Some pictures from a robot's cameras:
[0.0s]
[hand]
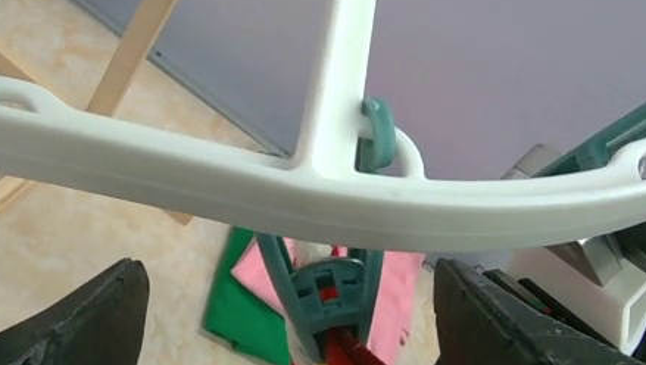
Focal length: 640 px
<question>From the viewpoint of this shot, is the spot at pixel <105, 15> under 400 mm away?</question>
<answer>No</answer>
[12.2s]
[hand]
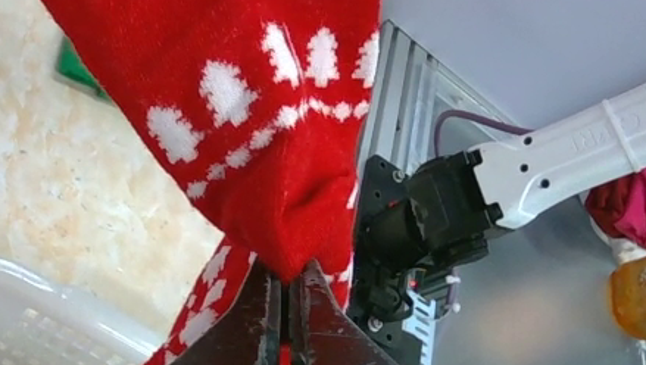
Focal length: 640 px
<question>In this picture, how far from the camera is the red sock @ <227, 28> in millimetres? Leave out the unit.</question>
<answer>121</answer>
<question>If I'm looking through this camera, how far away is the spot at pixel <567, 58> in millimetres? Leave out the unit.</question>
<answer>801</answer>
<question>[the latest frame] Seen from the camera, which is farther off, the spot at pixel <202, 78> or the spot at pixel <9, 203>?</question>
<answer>spot at pixel <9, 203></answer>
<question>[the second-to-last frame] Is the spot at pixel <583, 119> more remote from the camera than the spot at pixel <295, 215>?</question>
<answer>Yes</answer>
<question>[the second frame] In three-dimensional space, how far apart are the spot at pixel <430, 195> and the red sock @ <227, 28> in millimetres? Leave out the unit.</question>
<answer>431</answer>
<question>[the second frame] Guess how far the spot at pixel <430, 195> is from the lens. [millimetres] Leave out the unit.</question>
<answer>536</answer>
